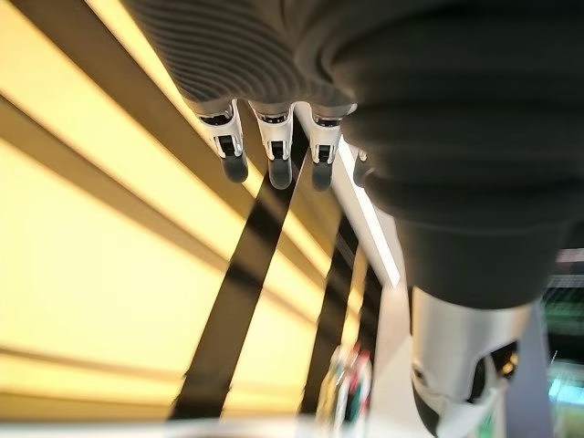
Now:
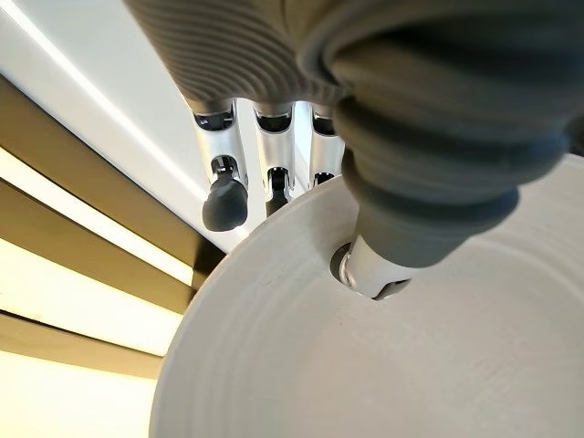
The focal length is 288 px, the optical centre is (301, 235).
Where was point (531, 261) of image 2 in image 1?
out of view
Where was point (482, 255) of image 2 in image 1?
out of view
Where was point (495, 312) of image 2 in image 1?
out of view
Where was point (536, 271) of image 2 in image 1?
out of view
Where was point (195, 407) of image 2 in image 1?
out of view
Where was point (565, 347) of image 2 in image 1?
out of view
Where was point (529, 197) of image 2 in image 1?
out of view
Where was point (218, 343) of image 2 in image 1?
out of view
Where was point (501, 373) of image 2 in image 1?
out of view
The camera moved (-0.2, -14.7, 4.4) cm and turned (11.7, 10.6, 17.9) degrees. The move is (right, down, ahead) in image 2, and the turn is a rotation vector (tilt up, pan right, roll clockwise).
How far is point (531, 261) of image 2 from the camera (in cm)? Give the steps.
Match in image 1: out of view, so can't triangulate
Depth ≈ 13.2 cm
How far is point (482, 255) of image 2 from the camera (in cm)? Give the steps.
Match in image 1: out of view, so can't triangulate
Depth ≈ 13.5 cm
